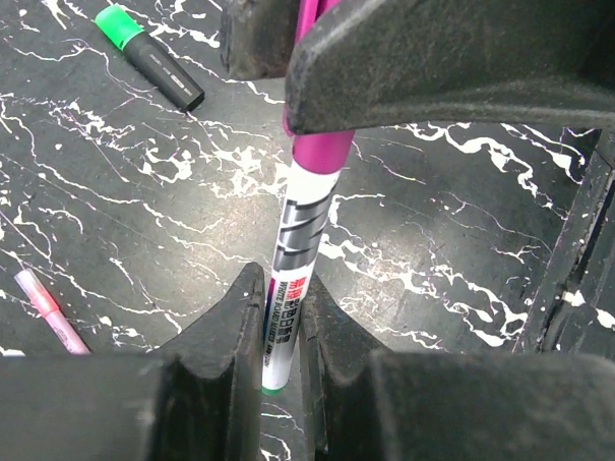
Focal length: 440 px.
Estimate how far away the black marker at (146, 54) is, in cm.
36.1
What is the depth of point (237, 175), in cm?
36.7
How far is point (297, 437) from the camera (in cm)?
33.6
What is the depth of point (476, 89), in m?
0.076
